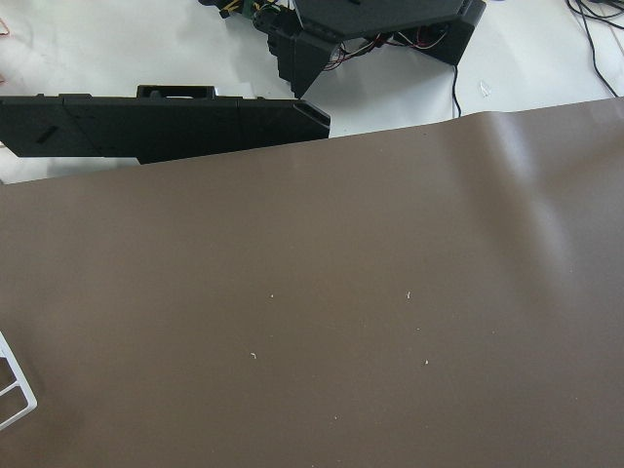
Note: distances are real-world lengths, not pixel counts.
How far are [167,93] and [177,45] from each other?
14.4 centimetres

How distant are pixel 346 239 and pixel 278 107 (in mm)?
165

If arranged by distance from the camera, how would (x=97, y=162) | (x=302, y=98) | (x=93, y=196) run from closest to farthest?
(x=93, y=196) < (x=97, y=162) < (x=302, y=98)

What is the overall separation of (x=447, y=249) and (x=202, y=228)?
0.904 ft

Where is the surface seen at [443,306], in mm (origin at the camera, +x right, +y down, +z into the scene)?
(142, 76, 492)

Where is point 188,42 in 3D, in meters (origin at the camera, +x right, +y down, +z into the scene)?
(-0.193, -0.303, 0.707)

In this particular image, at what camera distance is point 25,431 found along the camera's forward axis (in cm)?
42.5

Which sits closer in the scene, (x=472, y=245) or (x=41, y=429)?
(x=41, y=429)

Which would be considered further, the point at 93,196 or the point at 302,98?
the point at 302,98

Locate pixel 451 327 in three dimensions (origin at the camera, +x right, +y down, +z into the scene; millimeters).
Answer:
(149, 97, 486)

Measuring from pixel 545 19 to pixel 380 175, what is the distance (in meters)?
0.51

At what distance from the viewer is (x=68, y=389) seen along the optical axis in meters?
0.44

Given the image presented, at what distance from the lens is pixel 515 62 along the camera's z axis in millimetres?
749

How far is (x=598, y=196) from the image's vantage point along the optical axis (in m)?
0.55

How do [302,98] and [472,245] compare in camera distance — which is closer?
[472,245]

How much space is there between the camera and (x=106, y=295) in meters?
0.47

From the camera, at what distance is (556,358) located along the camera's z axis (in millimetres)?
482

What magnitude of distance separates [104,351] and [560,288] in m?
0.49

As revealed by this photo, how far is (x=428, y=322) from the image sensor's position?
485 millimetres

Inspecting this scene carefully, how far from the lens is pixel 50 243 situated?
485mm

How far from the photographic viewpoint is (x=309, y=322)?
47.7cm

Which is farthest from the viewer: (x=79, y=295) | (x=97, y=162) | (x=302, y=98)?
(x=302, y=98)

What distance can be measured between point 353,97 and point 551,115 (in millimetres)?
277
